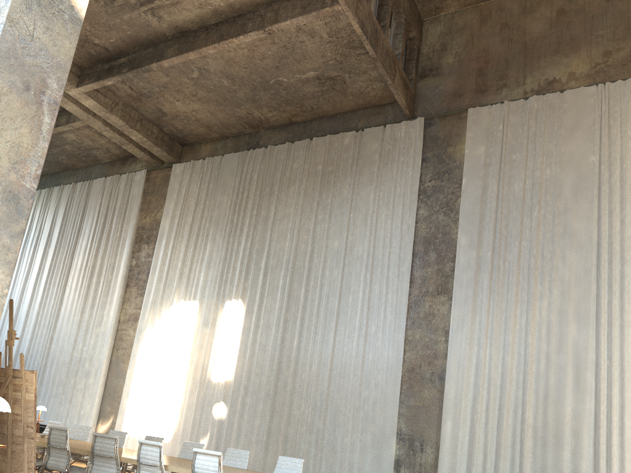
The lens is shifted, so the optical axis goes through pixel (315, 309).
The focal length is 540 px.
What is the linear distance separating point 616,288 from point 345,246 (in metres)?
5.47

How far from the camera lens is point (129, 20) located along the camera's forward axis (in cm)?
1145

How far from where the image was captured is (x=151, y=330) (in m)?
14.5

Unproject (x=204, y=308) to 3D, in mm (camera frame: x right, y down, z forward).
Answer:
(-2842, -21, 13836)

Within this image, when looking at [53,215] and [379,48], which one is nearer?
[379,48]

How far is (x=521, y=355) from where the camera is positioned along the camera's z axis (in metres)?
9.81

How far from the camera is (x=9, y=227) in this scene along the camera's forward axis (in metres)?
4.29

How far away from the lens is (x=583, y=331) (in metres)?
9.40

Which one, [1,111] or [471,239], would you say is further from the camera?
[471,239]

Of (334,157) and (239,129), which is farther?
(239,129)

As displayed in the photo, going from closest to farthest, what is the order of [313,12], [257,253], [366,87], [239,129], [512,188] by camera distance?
[313,12]
[512,188]
[366,87]
[257,253]
[239,129]

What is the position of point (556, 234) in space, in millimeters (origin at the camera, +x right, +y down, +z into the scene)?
(4475, -1402, 10071)

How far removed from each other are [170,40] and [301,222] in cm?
487

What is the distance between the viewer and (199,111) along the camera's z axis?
1439 cm

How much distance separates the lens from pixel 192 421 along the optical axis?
13.0m

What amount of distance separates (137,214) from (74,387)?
5337mm

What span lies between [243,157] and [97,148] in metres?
5.60

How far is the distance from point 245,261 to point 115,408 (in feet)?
17.7

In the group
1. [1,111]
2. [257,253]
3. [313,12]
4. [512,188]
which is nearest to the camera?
[1,111]

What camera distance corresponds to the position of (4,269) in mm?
4247

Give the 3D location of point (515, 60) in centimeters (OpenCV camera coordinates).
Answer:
(432, -538, 1169)

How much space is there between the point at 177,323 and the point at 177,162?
5215 millimetres

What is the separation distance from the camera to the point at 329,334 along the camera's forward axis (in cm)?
1188
